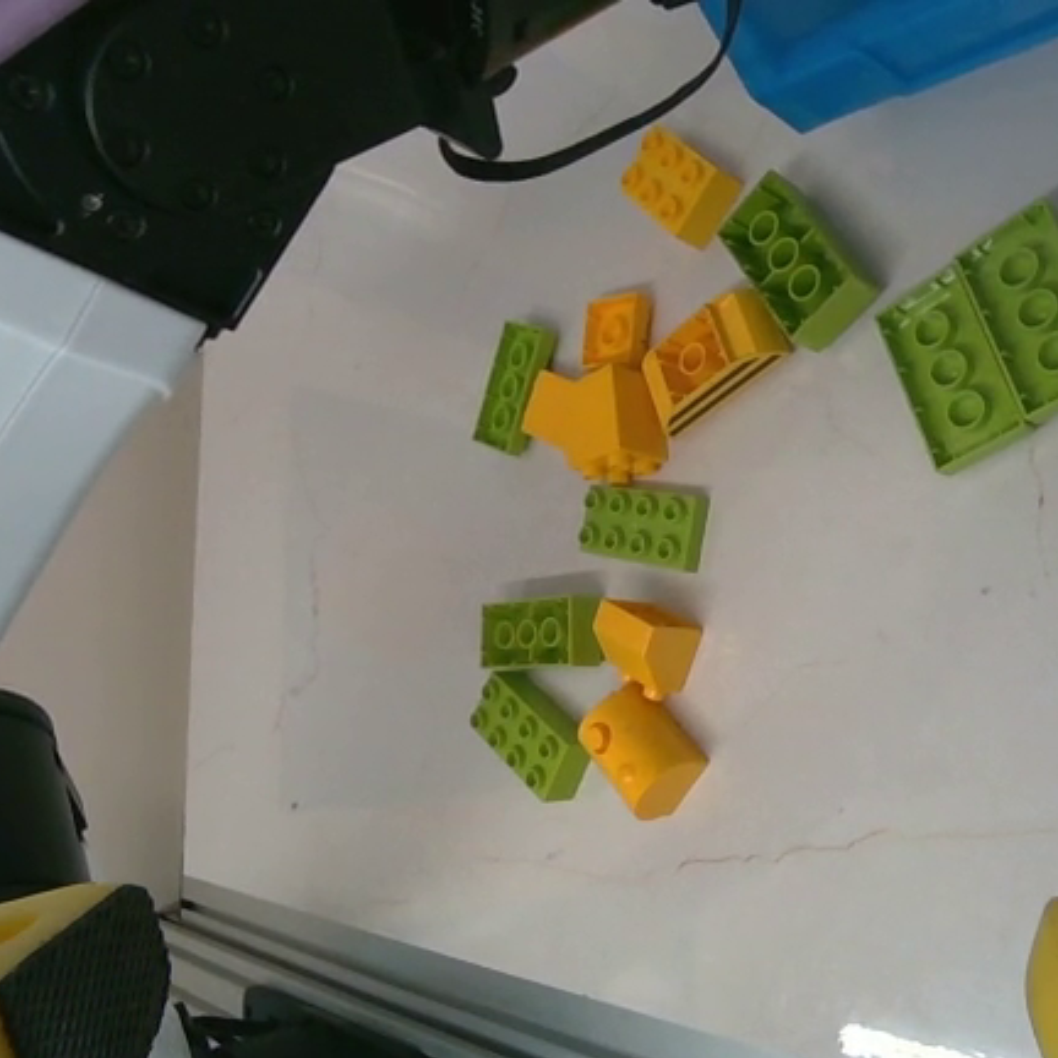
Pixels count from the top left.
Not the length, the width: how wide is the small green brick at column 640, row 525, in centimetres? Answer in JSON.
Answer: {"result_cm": 3.1}
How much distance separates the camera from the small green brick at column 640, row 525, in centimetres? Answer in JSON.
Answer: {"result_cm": 41.6}
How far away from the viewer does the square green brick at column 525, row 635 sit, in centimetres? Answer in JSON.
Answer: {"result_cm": 44.9}
